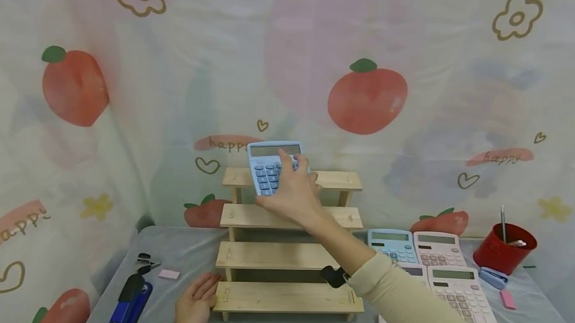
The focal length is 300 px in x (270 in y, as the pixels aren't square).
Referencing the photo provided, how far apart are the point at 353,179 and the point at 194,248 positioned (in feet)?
1.439

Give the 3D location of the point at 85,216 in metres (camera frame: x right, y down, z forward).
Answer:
(-0.409, 0.124, 0.607)

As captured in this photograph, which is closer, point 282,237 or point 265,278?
point 265,278

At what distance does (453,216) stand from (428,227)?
0.071 m

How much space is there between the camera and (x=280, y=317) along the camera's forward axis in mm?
569

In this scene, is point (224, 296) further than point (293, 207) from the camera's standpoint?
Yes

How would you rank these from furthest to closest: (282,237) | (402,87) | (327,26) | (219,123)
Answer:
(282,237)
(219,123)
(402,87)
(327,26)

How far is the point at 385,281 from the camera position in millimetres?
367

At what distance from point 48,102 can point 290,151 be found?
1.406ft

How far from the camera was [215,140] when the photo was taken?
25.46 inches

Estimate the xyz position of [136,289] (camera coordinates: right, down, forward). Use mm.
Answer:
(-303, 286, 587)

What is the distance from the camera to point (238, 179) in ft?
2.053

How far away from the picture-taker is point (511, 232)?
699mm

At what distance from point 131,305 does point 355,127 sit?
1.951 ft

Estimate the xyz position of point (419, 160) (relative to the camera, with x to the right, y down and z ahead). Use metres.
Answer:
(0.295, -0.001, 0.662)

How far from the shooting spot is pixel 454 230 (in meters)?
0.794

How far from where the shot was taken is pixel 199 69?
55.9 cm

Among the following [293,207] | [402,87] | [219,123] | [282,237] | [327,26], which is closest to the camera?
[293,207]

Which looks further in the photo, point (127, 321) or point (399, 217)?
point (399, 217)

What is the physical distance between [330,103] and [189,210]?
460mm

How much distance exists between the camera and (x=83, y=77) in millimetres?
578

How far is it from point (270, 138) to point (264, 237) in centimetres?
29.8

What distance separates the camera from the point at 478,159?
25.75 inches
